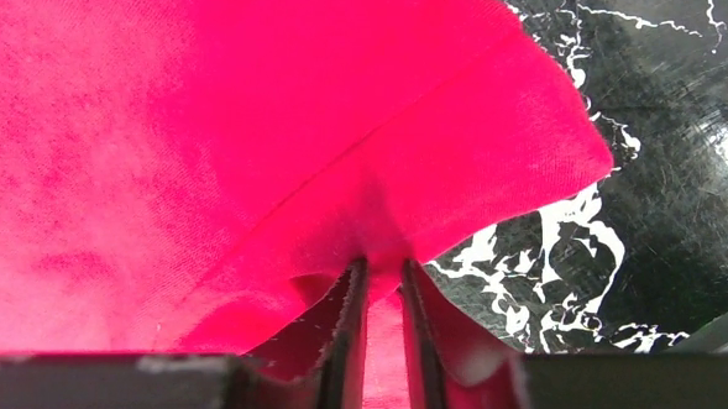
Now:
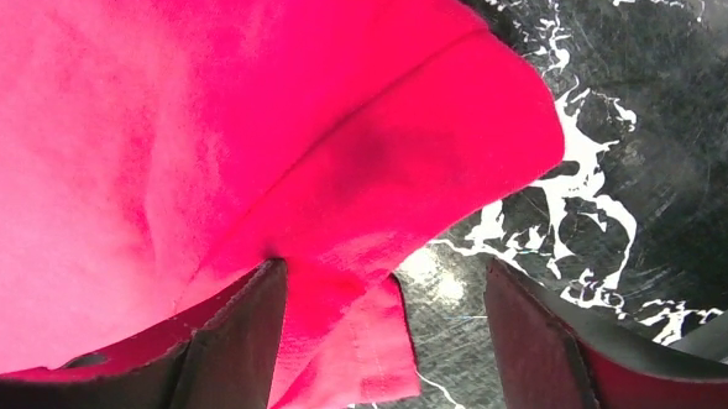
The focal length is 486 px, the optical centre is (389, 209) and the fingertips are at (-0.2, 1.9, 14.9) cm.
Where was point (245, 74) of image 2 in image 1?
[238, 69]
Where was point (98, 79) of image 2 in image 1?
[24, 55]
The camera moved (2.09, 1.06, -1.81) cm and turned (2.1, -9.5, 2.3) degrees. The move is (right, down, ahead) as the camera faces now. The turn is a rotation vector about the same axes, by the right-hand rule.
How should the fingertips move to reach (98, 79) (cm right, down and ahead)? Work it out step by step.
Same point in image 1: (24, 55)
Lens distortion: small
With the camera's turn undone = (24, 55) rotated by (-2.1, 9.5, -2.3) degrees = (135, 100)
Parallax in x = 135 − 98 = 37 px
Pixels from centre = 135 − 389 = -254 px
Depth = (focal length × move right − pixels from centre × move ahead) ÷ parallax = (486 × 2.09 − (-254) × (-1.81)) ÷ 37 = (1015.74 − 459.74) ÷ 37 = 556 ÷ 37 = 15.0 cm
Right of the camera ≈ -9.1 cm
Down from the camera ≈ -4.1 cm
Offset = (right, down, depth) − fingertips = (-9.1, -4.1, 15.0) − (-0.2, 1.9, 14.9) = (-8.9, -6.0, 0.1) cm
Would the fingertips close on that exact spot? no
